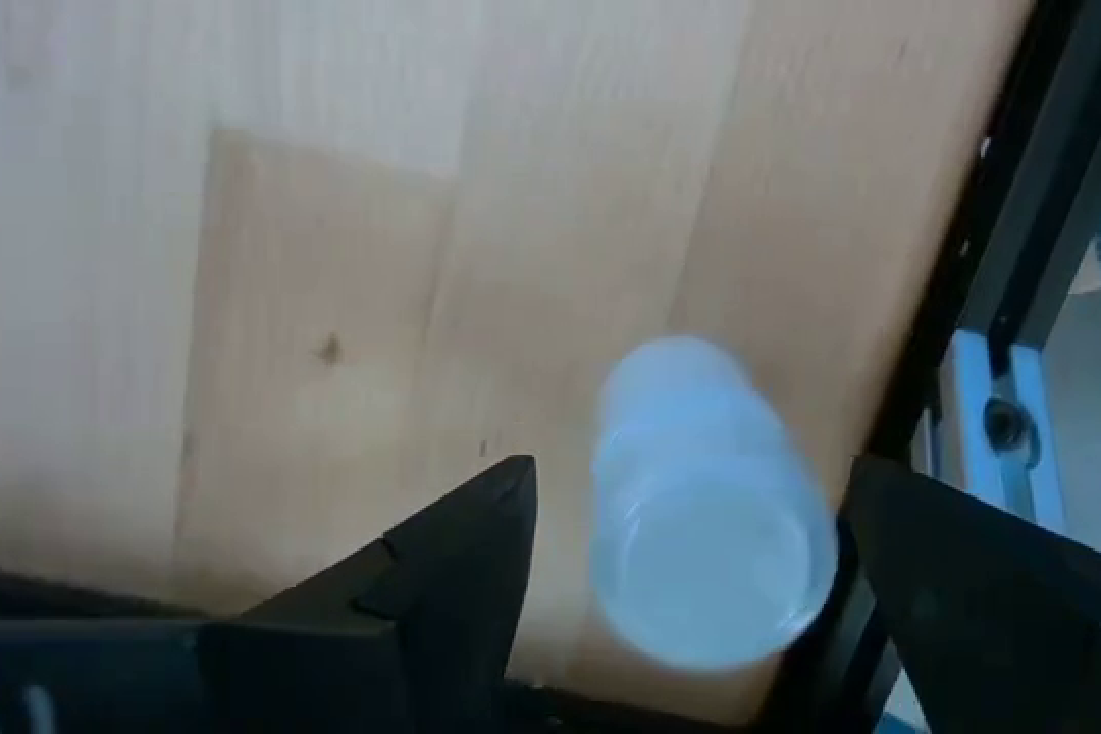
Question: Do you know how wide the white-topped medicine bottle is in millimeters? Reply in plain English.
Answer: About 30 mm across.

